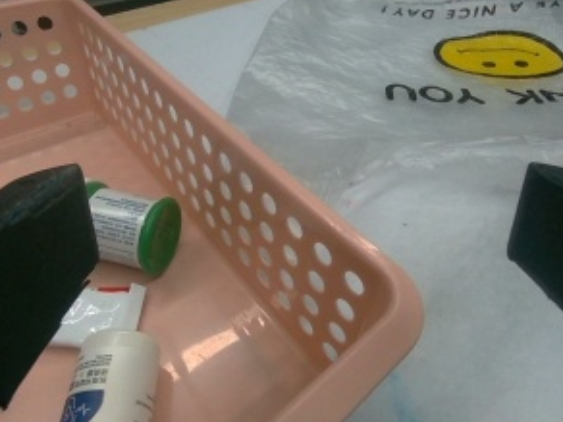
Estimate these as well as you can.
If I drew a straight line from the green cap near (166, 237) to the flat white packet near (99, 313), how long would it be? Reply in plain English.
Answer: Going straight from the green cap near (166, 237) to the flat white packet near (99, 313) covers 1.8 in.
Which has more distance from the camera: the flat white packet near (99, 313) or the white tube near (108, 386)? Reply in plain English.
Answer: Of the white tube near (108, 386) and the flat white packet near (99, 313), the camera is farther from the flat white packet.
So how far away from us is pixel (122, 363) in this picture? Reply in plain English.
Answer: The depth of pixel (122, 363) is 6.1 in.
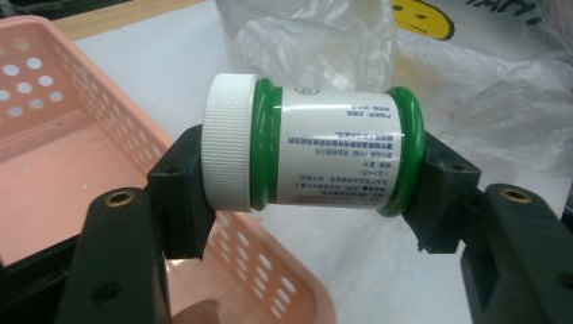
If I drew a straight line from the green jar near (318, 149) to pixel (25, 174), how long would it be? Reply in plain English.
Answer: Going straight from the green jar near (318, 149) to pixel (25, 174) covers 10.3 in.
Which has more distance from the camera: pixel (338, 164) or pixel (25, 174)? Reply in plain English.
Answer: Of pixel (25, 174) and pixel (338, 164), the camera is farther from pixel (25, 174).
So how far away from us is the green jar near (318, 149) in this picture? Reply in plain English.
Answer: The depth of the green jar near (318, 149) is 2.7 in.
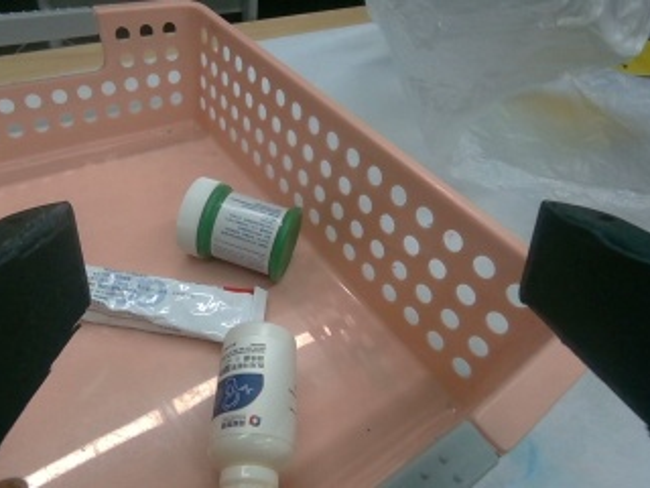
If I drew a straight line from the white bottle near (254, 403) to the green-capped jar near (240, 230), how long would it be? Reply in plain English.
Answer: Going straight from the white bottle near (254, 403) to the green-capped jar near (240, 230) covers 3.3 in.
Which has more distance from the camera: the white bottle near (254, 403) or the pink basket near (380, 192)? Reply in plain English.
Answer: Of the pink basket near (380, 192) and the white bottle near (254, 403), the camera is farther from the pink basket.
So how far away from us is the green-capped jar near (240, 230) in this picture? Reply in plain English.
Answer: The depth of the green-capped jar near (240, 230) is 8.2 in.
